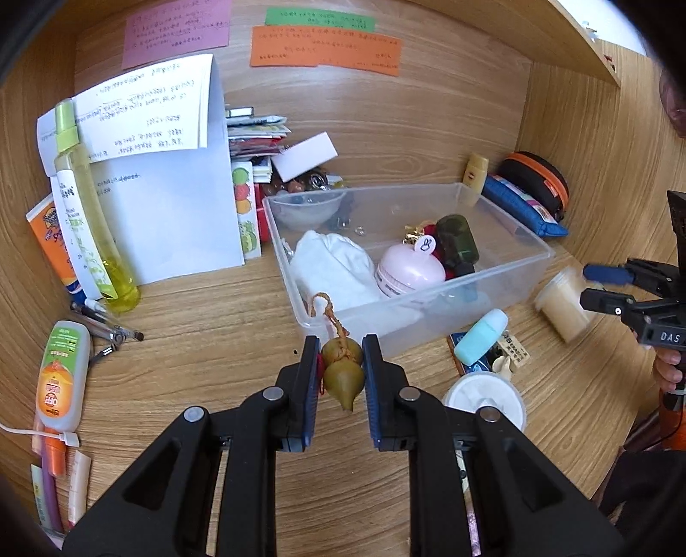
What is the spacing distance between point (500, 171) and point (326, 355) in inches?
20.53

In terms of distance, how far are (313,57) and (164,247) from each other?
0.960 ft

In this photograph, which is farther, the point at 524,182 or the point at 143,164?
the point at 524,182

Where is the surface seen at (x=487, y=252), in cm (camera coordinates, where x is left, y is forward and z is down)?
(-18.1, 29.5, -3.1)

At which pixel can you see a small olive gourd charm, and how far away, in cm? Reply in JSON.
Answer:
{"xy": [343, 373], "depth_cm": 9.7}

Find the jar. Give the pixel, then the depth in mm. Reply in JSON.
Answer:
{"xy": [558, 304], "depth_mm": 205}

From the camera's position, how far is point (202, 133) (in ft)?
0.451

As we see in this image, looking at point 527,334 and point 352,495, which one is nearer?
point 352,495

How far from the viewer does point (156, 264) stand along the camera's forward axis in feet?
0.760

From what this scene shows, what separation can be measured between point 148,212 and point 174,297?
0.090 m

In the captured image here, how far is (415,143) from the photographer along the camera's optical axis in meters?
0.381

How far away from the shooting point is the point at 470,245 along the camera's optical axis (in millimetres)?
256

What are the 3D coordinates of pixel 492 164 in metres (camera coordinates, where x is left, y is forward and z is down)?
(-0.312, 0.450, -0.234)

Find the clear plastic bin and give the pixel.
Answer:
(493,291)

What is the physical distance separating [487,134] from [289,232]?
1.403 ft

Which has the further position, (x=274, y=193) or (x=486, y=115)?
(x=486, y=115)

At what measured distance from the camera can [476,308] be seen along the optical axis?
0.205m

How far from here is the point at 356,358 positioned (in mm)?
105

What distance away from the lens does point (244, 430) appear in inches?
2.36

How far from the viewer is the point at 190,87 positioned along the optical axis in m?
0.116
